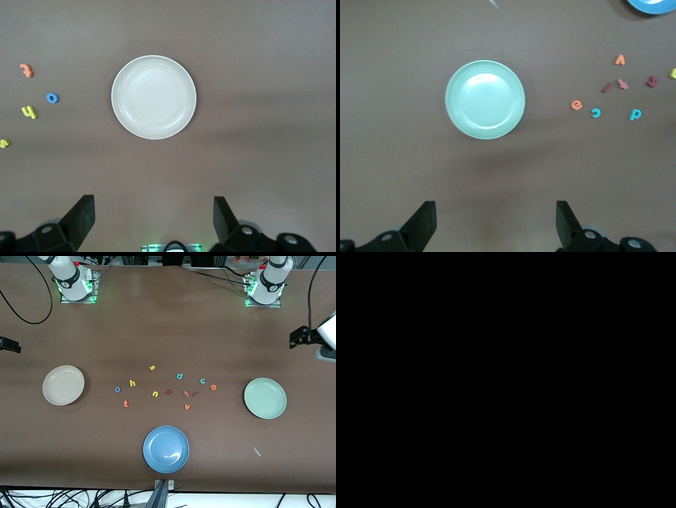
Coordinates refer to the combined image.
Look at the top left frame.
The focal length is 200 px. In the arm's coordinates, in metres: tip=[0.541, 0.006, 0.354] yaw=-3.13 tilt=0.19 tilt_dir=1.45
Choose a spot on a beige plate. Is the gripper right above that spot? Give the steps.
Beige plate: pixel (154, 97)
Where the gripper would land: (166, 108)
Offset right in the image ≈ -0.029 m
Offset up in the image ≈ 0.027 m
Image right, in the arm's axes = (cos(yaw), sin(yaw)) = (cos(-3.13), sin(-3.13)) = (-1.000, -0.012)
Image up, in the arm's axes = (-sin(yaw), cos(yaw)) = (0.012, -1.000)
Move = offset right × image right + offset up × image up = -0.029 × (-1.000, -0.012) + 0.027 × (0.012, -1.000) = (0.029, -0.027) m
New position = tip + move = (0.541, 0.006) + (0.029, -0.027) = (0.570, -0.021) m
Length of the move = √(0.029² + (-0.027)²) = 0.040 m
Lined up (within 0.02 m)? 0.040 ≥ 0.02, so no
